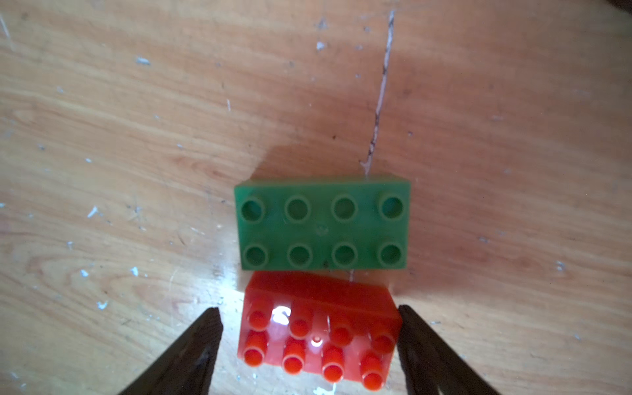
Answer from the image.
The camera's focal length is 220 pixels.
(1) Which is nearer to bumping into the bottom border of the picture: the green brick located at column 308, row 224 or the red lego brick located at column 321, row 325?
Solution: The red lego brick
(2) If a horizontal line swept down the image from its top edge, which would it touch first, the green brick located at column 308, row 224 or the red lego brick located at column 321, row 325?
Solution: The green brick
